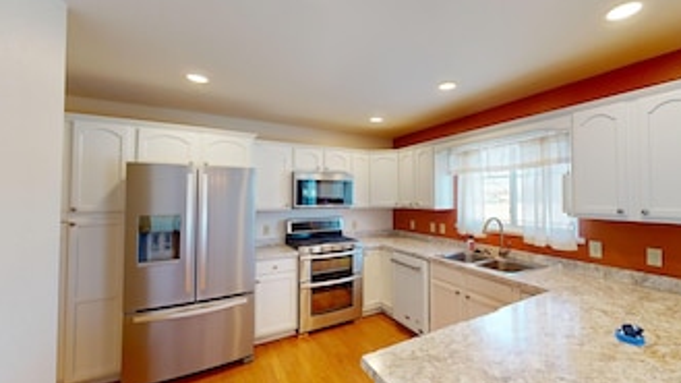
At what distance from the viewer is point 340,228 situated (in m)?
4.13

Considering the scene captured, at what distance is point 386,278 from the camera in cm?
379

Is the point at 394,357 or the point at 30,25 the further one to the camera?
the point at 30,25

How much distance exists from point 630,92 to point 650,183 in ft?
2.01

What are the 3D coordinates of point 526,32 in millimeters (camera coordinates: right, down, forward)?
(1042, -856, 1710)

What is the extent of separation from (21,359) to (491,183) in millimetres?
3098

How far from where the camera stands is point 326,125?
4017mm

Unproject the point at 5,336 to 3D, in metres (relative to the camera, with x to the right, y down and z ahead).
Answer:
(-1.09, 0.49, 1.33)

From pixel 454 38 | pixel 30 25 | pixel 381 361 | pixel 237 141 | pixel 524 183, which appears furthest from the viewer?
pixel 237 141

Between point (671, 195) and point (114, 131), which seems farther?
point (114, 131)

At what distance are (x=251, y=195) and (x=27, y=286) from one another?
5.53ft

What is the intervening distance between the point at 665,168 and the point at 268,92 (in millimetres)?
2715

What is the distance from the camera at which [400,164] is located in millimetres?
3950

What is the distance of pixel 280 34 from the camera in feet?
6.28

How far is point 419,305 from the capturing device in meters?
3.16

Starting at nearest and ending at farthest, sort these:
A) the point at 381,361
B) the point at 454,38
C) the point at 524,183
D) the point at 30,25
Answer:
the point at 381,361 → the point at 30,25 → the point at 454,38 → the point at 524,183

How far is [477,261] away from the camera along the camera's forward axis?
289 centimetres

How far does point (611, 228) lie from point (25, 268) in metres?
3.09

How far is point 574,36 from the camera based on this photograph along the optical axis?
172 cm

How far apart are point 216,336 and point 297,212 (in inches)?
60.5

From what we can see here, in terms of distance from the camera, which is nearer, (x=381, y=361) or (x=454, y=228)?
(x=381, y=361)

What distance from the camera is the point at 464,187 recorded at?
10.7ft

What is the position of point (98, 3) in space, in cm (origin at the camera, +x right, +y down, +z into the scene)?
(-105, -86, 173)
